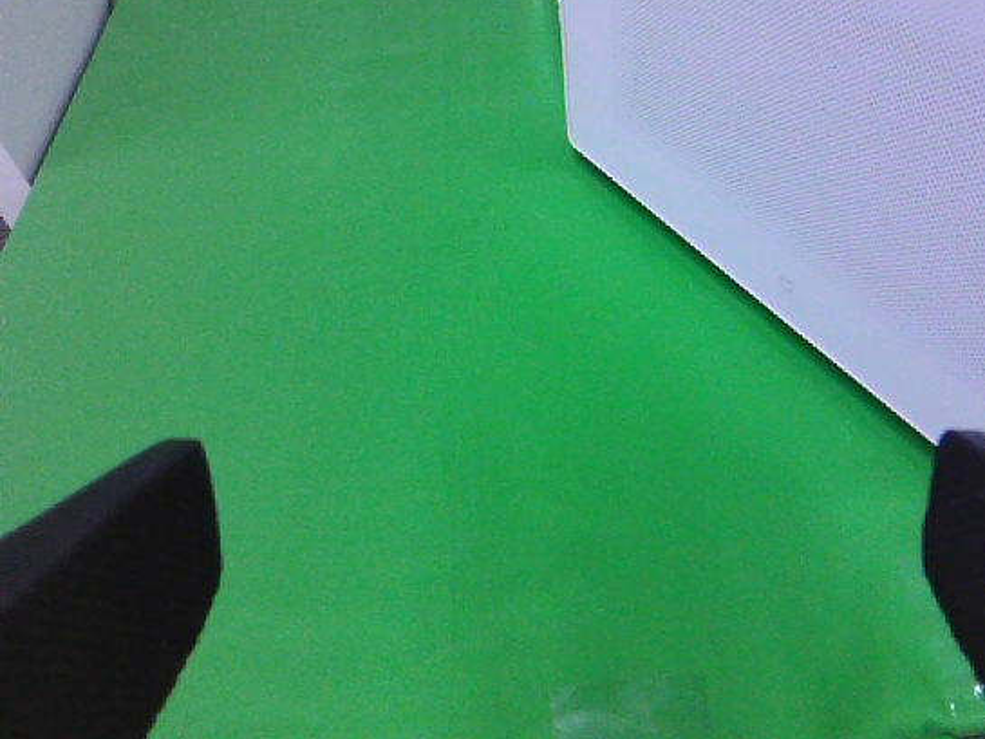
**Is the white box-shaped microwave oven at [873, 85] higher or lower than the gripper's aim point in the wrist camera, and by what distance?**
1.9 cm up

**Looking down the gripper's axis, how far ahead of the tips is the white box-shaped microwave oven at [873, 85]?**
22.5 cm

**quick check: the white box-shaped microwave oven at [873, 85] left or right of the tool tip**
right

